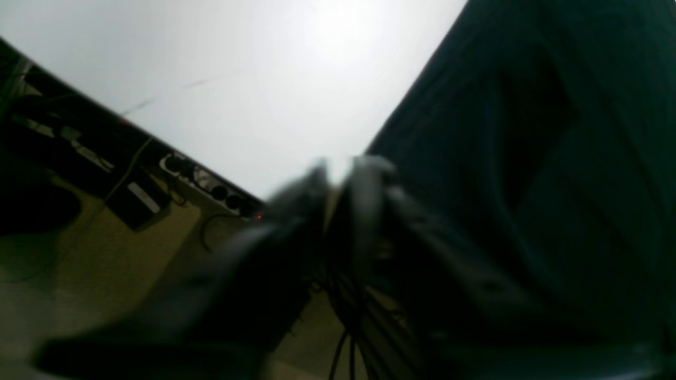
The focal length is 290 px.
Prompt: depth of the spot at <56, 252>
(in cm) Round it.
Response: 74 centimetres from the camera.

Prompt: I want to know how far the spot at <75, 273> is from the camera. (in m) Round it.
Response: About 0.76 metres from the camera.

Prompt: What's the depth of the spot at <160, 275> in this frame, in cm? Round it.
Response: Roughly 83 centimetres from the viewpoint.

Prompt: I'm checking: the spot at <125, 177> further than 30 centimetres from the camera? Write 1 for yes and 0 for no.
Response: 1

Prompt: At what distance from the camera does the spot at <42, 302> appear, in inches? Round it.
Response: Roughly 29 inches from the viewpoint.

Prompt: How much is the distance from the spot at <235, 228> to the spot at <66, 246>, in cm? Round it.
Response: roughly 42 centimetres

